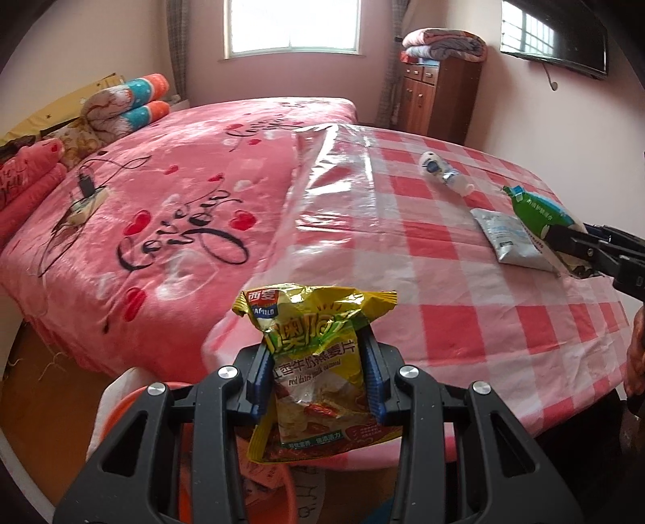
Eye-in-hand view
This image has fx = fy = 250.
Quick check: how far is point (204, 304) from point (399, 275) (cm)?
23.2 cm

Of point (281, 403) and point (399, 275), which has the smaller depth?
point (281, 403)

Looking from the camera, how much further away is point (160, 204) than point (447, 376) (cm)?
33.5 cm

Depth to point (320, 374), please. Give it in cm.
9.0 cm

